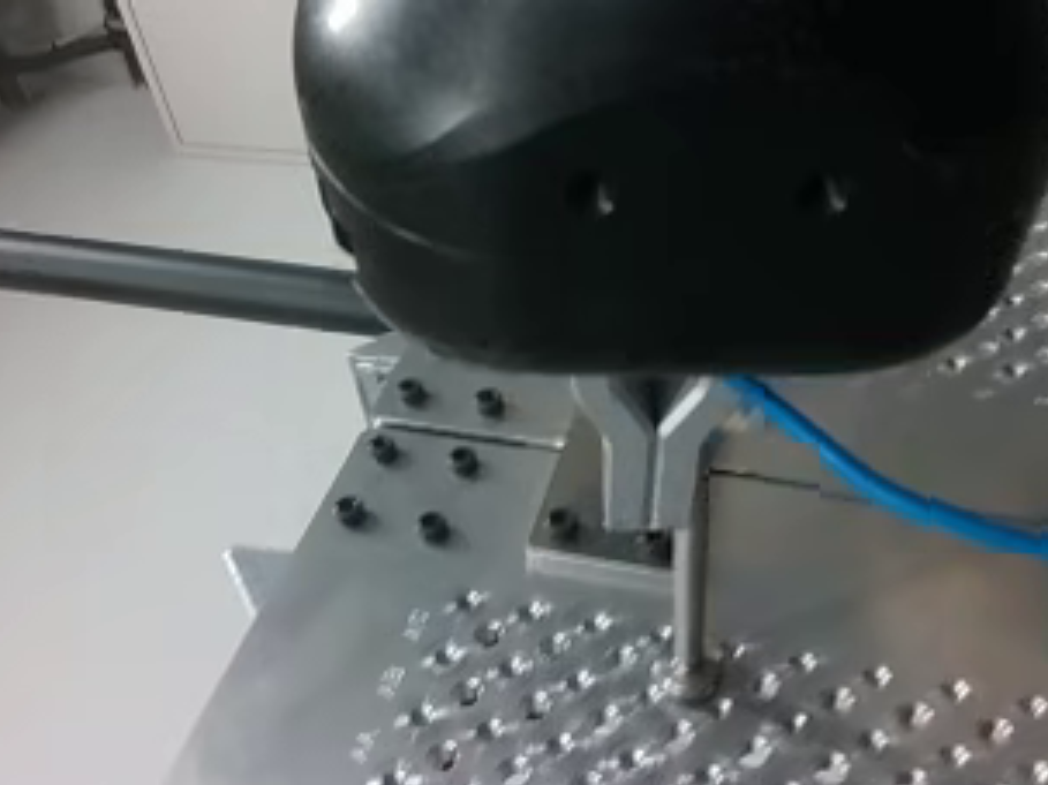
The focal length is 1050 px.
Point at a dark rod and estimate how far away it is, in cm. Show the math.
Position in the image: (202, 285)
Edges: (102, 299), (108, 244)
Size in the image = sqrt((108 - 102)**2 + (299 - 244)**2) = 55 px
Real size ~ 2.7 cm
Distance = focal length * real size / size in the image = 1050 * 2.7 / 55 = 51.5 cm
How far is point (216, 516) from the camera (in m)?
1.354
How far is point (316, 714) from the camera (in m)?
0.299
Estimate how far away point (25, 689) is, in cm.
118.8
